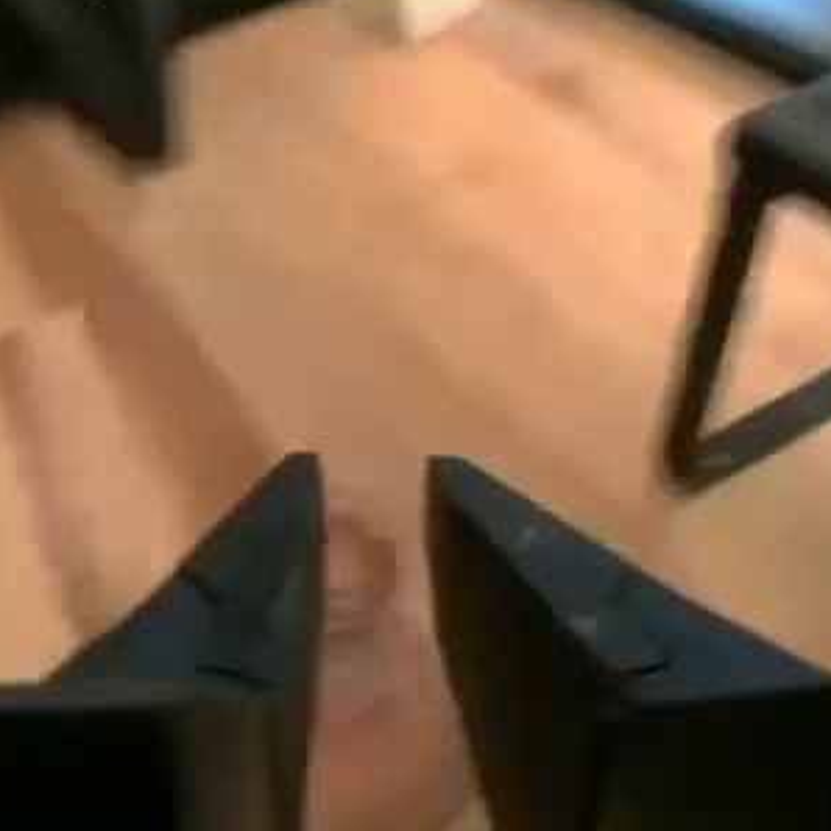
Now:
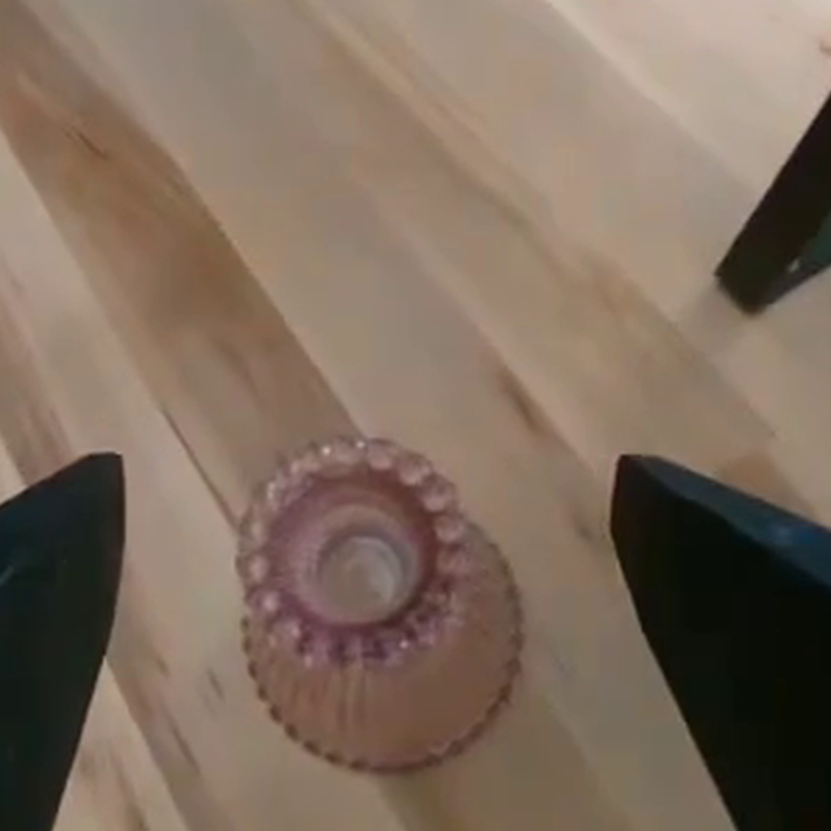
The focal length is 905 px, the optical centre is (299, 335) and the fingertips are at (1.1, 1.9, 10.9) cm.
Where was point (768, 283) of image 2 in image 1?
[690, 466]
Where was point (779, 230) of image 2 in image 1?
[687, 410]
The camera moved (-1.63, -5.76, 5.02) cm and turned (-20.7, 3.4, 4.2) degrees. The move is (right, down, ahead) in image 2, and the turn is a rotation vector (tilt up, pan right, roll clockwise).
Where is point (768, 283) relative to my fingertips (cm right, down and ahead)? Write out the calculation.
In image 1: (690, 466)
Lens distortion: small
With the camera's turn undone = (690, 466) rotated by (20.7, -3.4, -4.2) degrees = (630, 109)
Disparity in y = 109 - 283 = -174 px
Pixels from centre = 109 - 335 = -226 px
Depth = (focal length * move down - pixels from centre * move ahead) / disparity = (905 * (-5.76) - (-226) * 5.02) / (-174) = (-5212.8 - (-1134.52)) / (-174) = -4078.28 / (-174) = 23.4 cm
Right of the camera = (x - centre x) * depth / focal length = (768 - 299) * 23.4 / 905 = 12.1 cm
Down from the camera = (y - centre y) * depth / focal length = (283 - 335) * 23.4 / 905 = -1.3 cm
Offset = (right, down, depth) - fingertips = (12.1, -1.3, 23.4) - (1.1, 1.9, 10.9) = (11.0, -3.2, 12.5) cm
Between the fingers? no
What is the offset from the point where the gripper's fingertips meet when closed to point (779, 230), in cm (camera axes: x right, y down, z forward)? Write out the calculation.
In image 1: (687, 410)
Lens distortion: small
With the camera's turn undone = (687, 410) rotated by (20.7, -3.4, -4.2) degrees = (631, 51)
Disparity in y = 51 - 230 = -179 px
Pixels from centre = 51 - 335 = -284 px
Depth = (focal length * move down - pixels from centre * move ahead) / disparity = (905 * (-5.76) - (-284) * 5.02) / (-179) = (-5212.8 - (-1425.68)) / (-179) = -3787.12 / (-179) = 21.2 cm
Right of the camera = (x - centre x) * depth / focal length = (779 - 299) * 21.2 / 905 = 11.2 cm
Down from the camera = (y - centre y) * depth / focal length = (230 - 335) * 21.2 / 905 = -2.5 cm
Offset = (right, down, depth) - fingertips = (11.2, -2.5, 21.2) - (1.1, 1.9, 10.9) = (10.1, -4.4, 10.3) cm
Between the fingers? no
